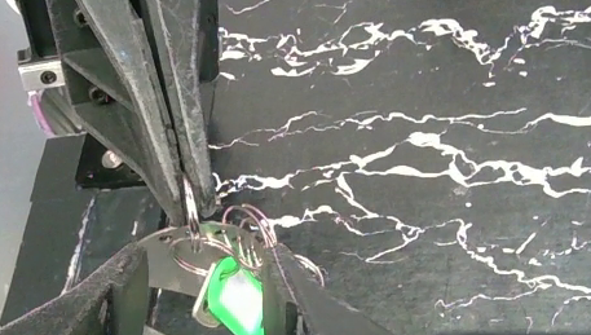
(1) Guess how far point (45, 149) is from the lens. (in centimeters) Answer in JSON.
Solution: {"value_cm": 47.7}
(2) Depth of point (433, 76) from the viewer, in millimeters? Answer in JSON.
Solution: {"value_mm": 432}
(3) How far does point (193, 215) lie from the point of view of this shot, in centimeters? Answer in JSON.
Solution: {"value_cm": 15.8}
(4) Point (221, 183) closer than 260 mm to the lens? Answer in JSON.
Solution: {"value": false}
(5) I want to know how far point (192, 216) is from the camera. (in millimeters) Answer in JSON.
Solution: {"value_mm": 158}
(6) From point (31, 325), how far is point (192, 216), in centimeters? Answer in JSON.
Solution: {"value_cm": 7.5}
